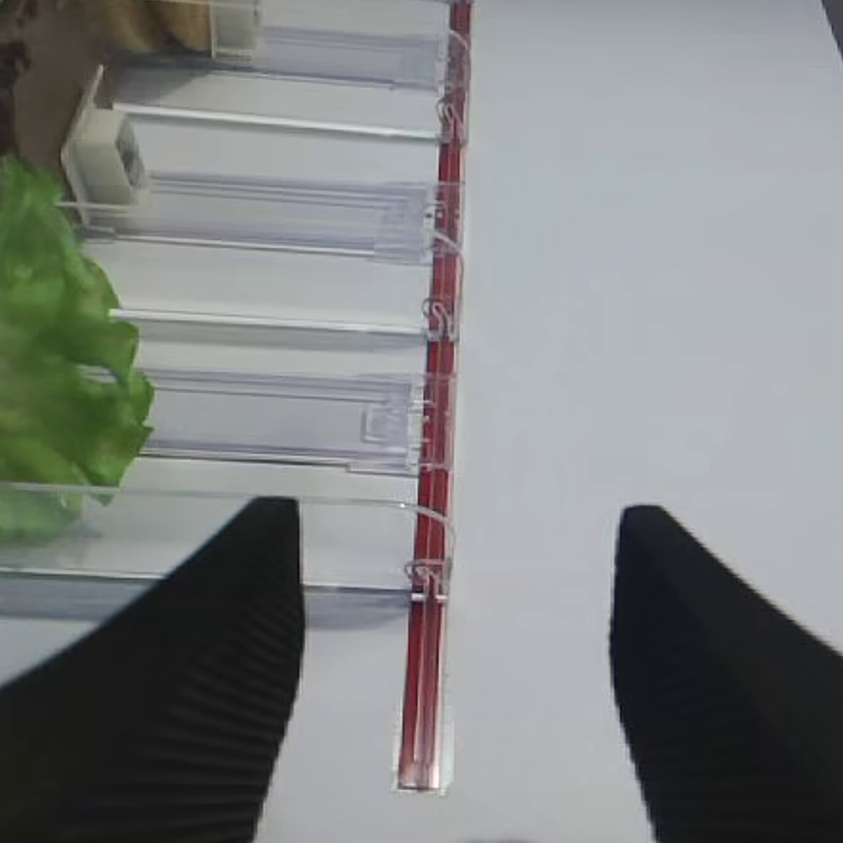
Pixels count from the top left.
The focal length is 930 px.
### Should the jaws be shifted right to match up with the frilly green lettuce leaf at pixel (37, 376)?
no

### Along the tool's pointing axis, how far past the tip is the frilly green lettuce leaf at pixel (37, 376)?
5.6 in

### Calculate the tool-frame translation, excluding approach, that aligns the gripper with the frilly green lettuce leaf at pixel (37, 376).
left by 4.8 in; down by 1.4 in

